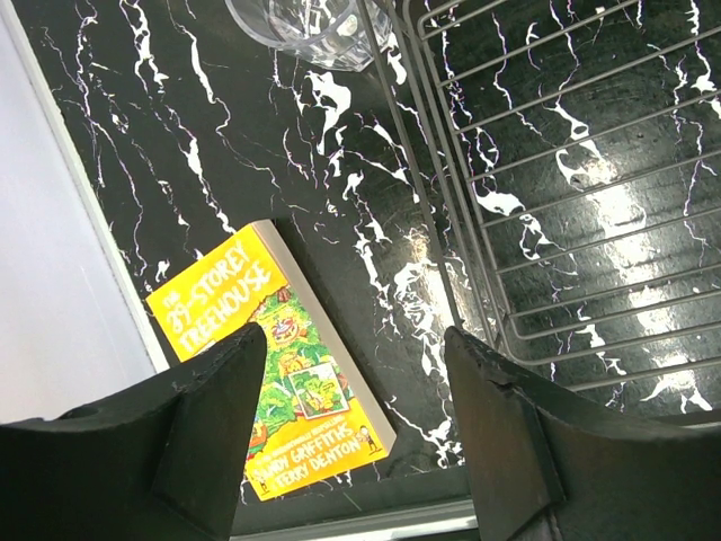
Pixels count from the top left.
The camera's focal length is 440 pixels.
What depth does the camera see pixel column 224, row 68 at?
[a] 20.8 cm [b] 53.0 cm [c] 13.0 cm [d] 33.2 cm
[d] 33.2 cm
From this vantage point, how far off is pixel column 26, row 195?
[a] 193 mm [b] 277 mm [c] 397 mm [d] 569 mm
[c] 397 mm
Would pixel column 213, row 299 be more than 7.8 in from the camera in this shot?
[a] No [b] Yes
[b] Yes
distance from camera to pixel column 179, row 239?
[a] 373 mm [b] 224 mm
[a] 373 mm
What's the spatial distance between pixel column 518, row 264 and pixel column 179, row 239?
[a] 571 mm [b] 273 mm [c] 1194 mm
[b] 273 mm
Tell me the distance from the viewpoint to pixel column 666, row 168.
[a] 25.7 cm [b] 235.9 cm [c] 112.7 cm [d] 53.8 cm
[a] 25.7 cm
